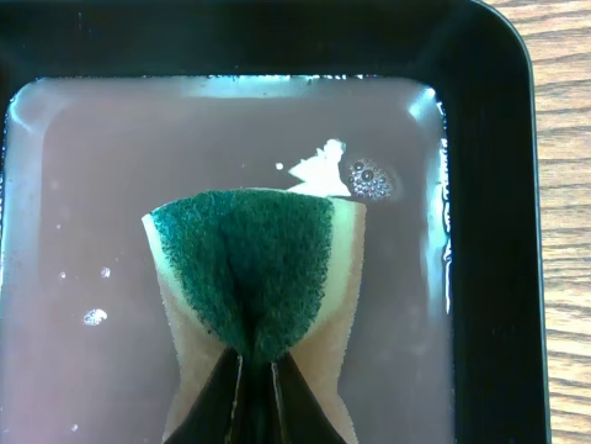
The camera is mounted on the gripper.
<question>How far is the surface at (46, 248) from where the picture was taken? (in inches) Tell me briefly.</question>
<answer>5.6 inches.</answer>
<question>Give me the depth of the surface at (458, 390). (in inches) Tell me briefly.</question>
<answer>Somewhere near 5.8 inches.</answer>
<question>Tell me if the surface at (411, 209) is nearer to the camera than 7.7 inches.</question>
<answer>yep</answer>
<question>How much extra distance from the camera does the surface at (414, 84) have compared with the surface at (467, 17)? (in inches) Tell me briefly.</question>
<answer>Roughly 1.3 inches.</answer>
<question>What distance separates the surface at (16, 185) from the camera? (in inches) Tell me briefly.</question>
<answer>Its depth is about 5.6 inches.</answer>
<question>If you stretched a string from the surface at (458, 390) straight to the surface at (16, 185), how long would it be? (in inches) Tell me briefly.</question>
<answer>7.1 inches or so.</answer>
<question>Camera distance of the surface at (569, 227)? (in inches) Tell me briefly.</question>
<answer>The depth is 6.4 inches.</answer>
